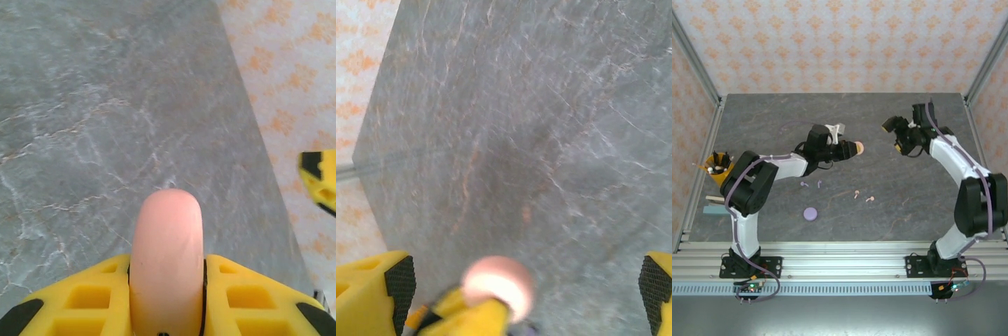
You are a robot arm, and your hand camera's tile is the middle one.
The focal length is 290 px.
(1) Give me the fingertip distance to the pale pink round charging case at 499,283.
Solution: 10.6 centimetres.
